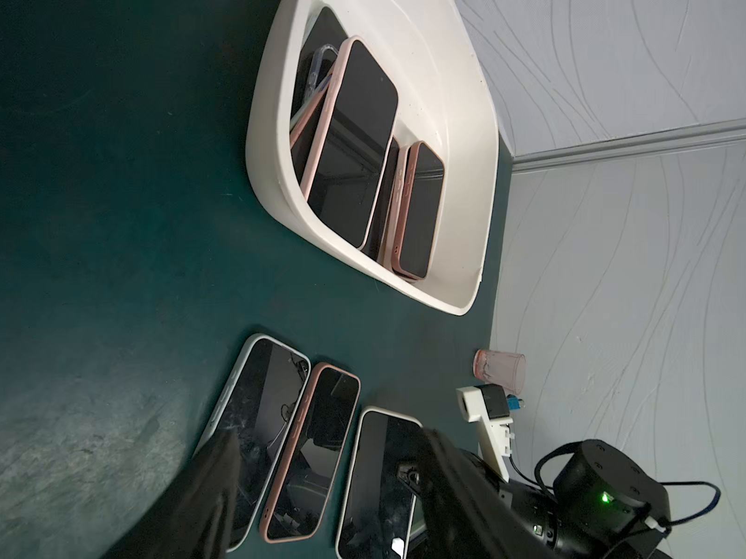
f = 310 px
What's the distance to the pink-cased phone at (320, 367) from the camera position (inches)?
11.9 inches
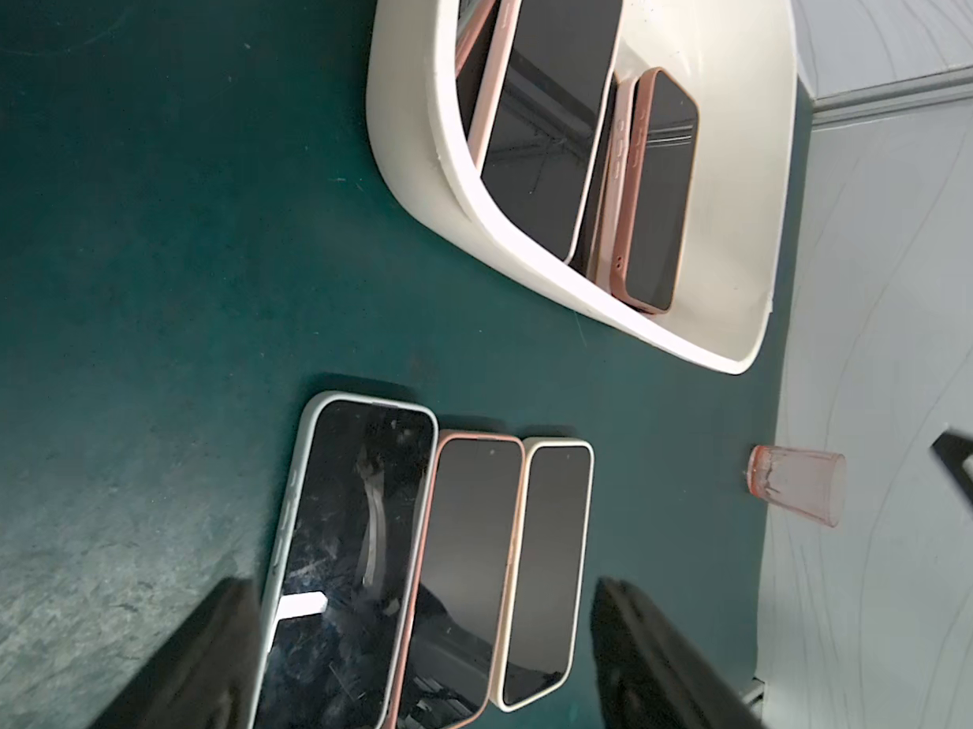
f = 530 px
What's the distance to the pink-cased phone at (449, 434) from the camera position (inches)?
10.9 inches
